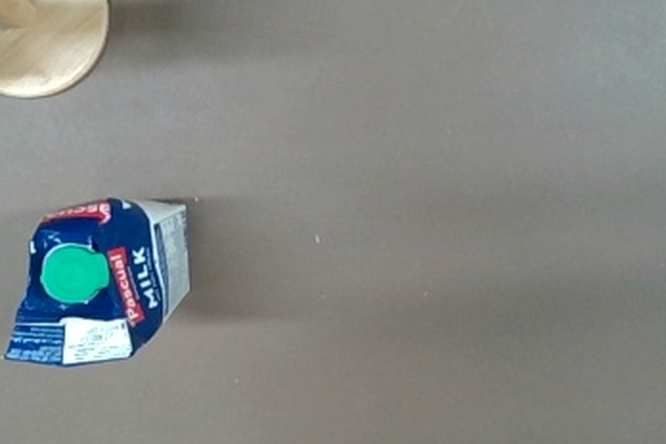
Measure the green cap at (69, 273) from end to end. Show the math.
Physical size ≈ 3.5 cm
Opposite edges: (41, 273), (108, 273)
Size in pixels = 108 - 41 = 67 px
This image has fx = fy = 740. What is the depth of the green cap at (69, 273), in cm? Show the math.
Depth = focal length * physical size / size in pixels = 740 * 3.5 / 67 = 38.7 cm
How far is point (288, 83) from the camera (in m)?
0.580
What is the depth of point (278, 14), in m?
0.573
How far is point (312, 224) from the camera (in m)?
0.596
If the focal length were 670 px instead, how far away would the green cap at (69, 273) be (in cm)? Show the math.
Depth = focal length * physical size / size in pixels = 670 * 3.5 / 67 = 35.0 cm
